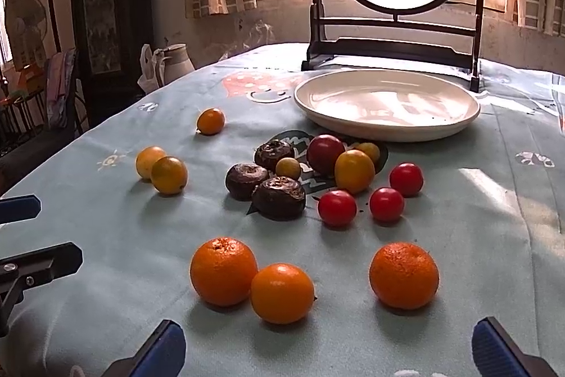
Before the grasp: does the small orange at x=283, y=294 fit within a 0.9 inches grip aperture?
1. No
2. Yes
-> 1
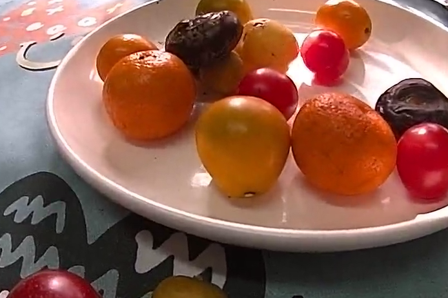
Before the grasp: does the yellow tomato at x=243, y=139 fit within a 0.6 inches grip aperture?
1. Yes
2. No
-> 2
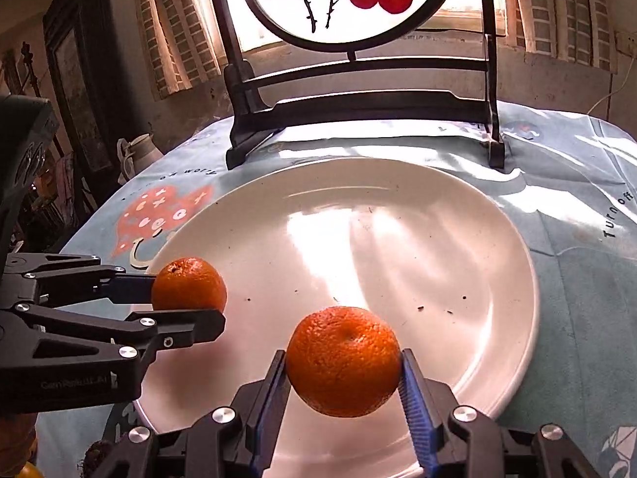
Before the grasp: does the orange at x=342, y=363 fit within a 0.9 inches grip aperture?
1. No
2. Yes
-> 1
